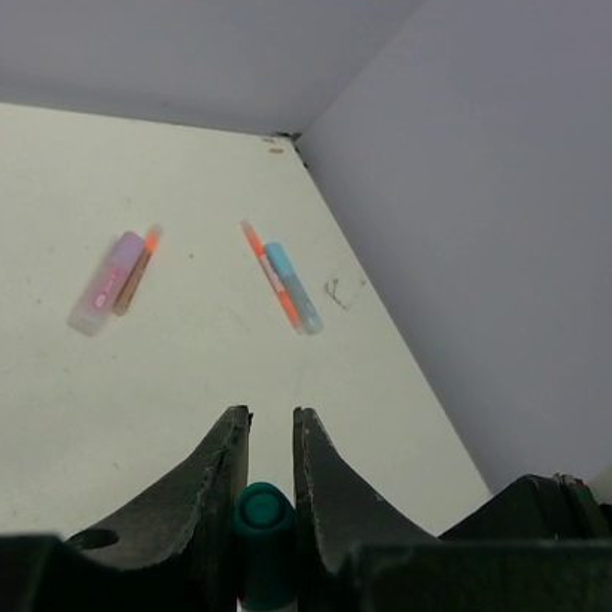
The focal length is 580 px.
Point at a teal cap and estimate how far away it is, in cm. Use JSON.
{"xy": [264, 517], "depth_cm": 10.9}
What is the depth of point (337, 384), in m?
0.657
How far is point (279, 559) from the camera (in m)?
0.108
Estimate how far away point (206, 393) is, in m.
0.532
